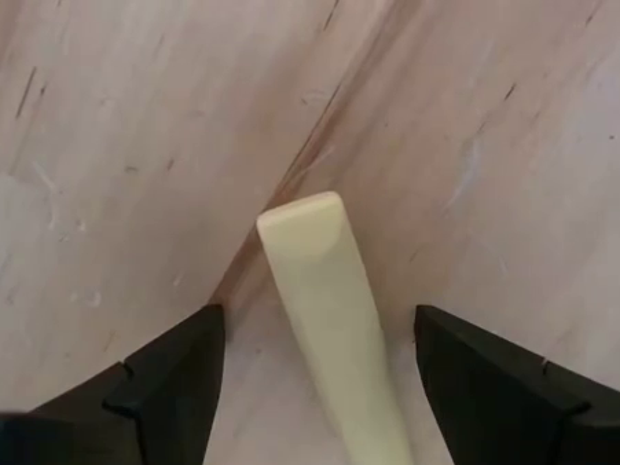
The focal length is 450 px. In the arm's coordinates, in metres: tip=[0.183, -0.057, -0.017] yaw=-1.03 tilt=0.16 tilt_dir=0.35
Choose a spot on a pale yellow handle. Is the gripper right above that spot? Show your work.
Pale yellow handle: pixel (333, 330)
Going straight down, the gripper lands at: (322, 329)
Error right in the image ≈ 0.002 m
Error up in the image ≈ 0.003 m
Image right, in the arm's axes = (cos(yaw), sin(yaw)) = (cos(-1.03), sin(-1.03)) = (0.515, -0.857)
Image up, in the arm's axes = (-sin(yaw), cos(yaw)) = (0.857, 0.515)
Move = error right * image right + error up * image up = 0.002 * (0.515, -0.857) + 0.003 * (0.857, 0.515) = (0.004, 0.000) m
Target = tip + move = (0.183, -0.057) + (0.004, 0.000) = (0.187, -0.057) m
Distance to move = sqrt(0.004^2 + 0.000^2) = 0.004 m
Lined up (within 0.02 m)? 0.004 < 0.02, so yes
